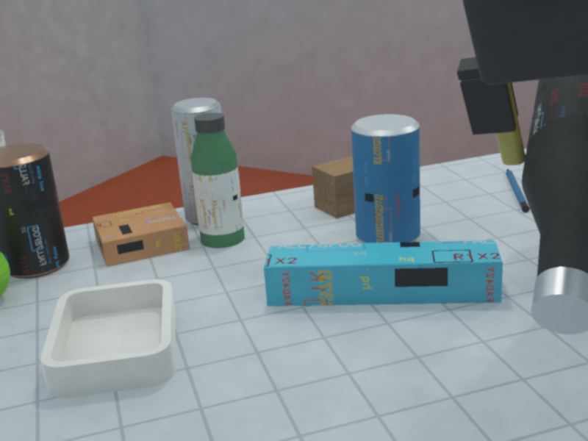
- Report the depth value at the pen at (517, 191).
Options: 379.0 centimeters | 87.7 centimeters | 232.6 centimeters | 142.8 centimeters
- 87.7 centimeters
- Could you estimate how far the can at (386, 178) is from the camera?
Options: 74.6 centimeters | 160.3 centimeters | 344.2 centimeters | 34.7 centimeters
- 74.6 centimeters
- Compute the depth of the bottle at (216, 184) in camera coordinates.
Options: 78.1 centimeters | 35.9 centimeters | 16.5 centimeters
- 78.1 centimeters
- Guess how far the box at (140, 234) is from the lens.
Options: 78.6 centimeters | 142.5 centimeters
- 78.6 centimeters
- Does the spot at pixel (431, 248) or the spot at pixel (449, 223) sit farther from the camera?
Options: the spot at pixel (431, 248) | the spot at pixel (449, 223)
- the spot at pixel (449, 223)
